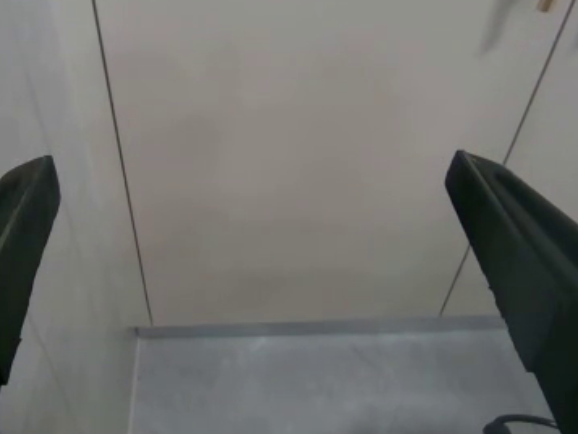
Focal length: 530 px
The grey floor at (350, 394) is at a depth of 787 millimetres.
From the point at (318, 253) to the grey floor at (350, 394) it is 262 millimetres.
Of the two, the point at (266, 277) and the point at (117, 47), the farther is the point at (266, 277).
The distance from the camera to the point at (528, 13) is 456 millimetres.
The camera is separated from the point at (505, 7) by 449 millimetres.
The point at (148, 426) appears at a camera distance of 708 millimetres.
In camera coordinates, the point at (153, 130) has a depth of 483 millimetres.
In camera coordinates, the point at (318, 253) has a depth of 643 millimetres.
